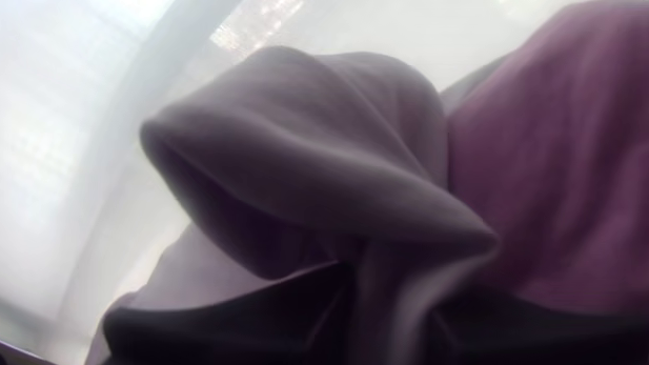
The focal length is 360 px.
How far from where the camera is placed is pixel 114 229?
474mm

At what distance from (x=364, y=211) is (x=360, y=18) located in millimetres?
296

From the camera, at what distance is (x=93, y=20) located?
0.893 feet

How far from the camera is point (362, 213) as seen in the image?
78 millimetres

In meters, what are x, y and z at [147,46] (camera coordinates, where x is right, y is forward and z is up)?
(-0.178, 0.307, 0.128)

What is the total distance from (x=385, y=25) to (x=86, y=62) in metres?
0.313

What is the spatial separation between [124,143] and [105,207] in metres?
0.126

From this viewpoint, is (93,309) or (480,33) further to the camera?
(93,309)

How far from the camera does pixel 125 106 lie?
0.347m

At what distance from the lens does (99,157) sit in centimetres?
38.4

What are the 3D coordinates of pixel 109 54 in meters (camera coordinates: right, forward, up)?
(-0.222, 0.302, 0.124)

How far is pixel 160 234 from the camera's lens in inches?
19.22

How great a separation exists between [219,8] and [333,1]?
4.23 inches

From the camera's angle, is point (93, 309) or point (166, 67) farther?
point (93, 309)

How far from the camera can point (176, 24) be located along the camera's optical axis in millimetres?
298

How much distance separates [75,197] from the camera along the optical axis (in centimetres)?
42.1

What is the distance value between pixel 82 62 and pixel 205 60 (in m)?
0.140

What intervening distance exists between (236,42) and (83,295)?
60.8 centimetres

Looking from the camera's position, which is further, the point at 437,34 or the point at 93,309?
the point at 93,309

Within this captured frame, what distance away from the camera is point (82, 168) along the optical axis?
15.41 inches

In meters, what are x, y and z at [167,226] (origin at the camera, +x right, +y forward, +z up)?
(-0.225, 0.479, -0.063)
